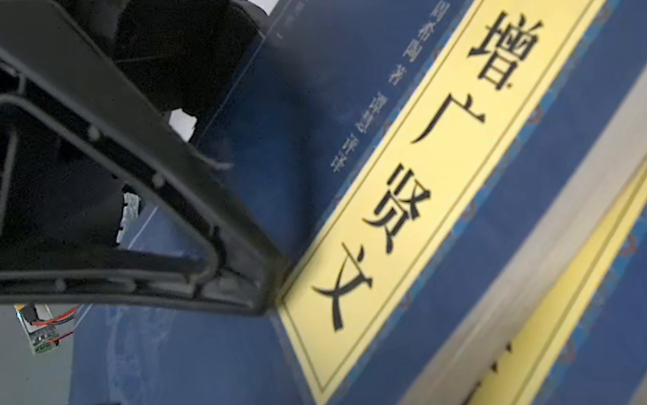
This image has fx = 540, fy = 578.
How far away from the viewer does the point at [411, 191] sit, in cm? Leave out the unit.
11.0
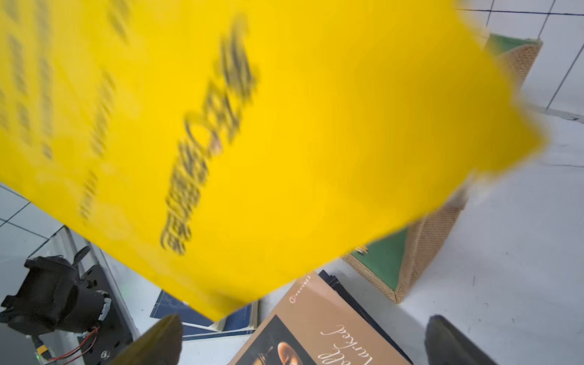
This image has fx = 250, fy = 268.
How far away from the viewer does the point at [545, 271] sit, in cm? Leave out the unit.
29.7
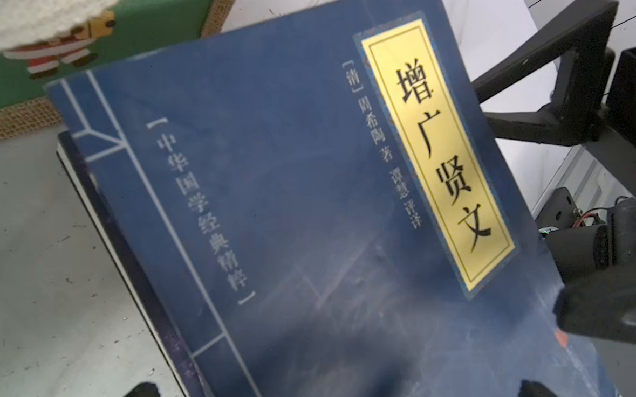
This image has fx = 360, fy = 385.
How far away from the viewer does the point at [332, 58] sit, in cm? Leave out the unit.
11.3
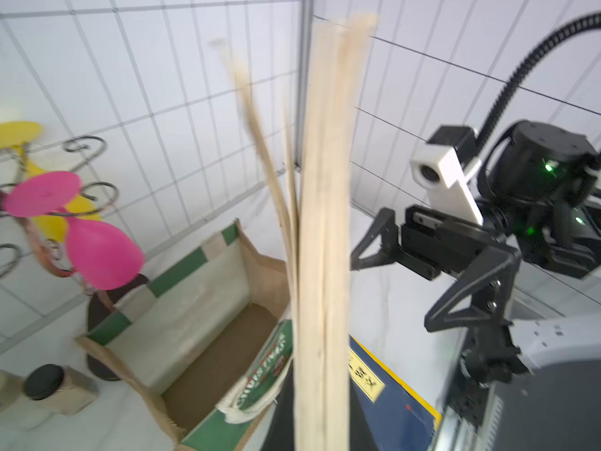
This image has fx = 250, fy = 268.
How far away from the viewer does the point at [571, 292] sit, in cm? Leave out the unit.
58.1
